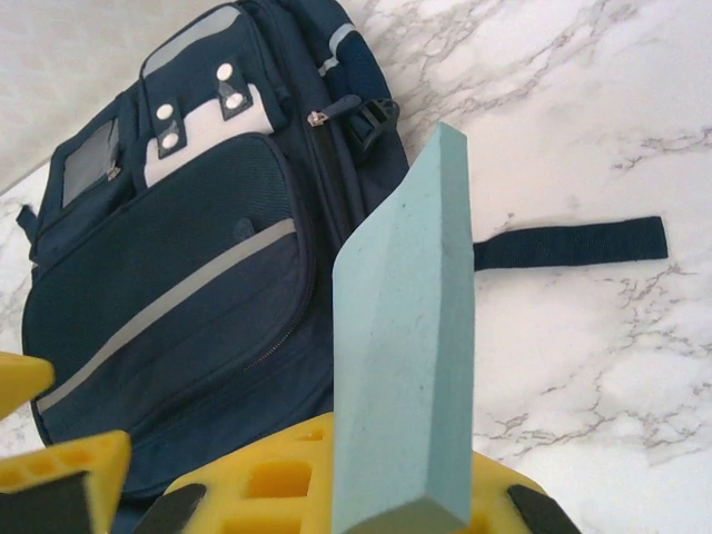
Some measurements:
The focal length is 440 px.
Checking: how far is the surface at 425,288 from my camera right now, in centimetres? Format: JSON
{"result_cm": 6.0}

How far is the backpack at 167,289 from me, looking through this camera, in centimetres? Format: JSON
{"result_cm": 28.1}

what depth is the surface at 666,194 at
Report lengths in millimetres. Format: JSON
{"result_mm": 245}

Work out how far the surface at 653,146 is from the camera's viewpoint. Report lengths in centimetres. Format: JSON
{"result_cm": 25.5}

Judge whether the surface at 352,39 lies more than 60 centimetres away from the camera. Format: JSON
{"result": false}

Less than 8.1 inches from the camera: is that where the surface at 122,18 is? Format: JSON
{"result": false}

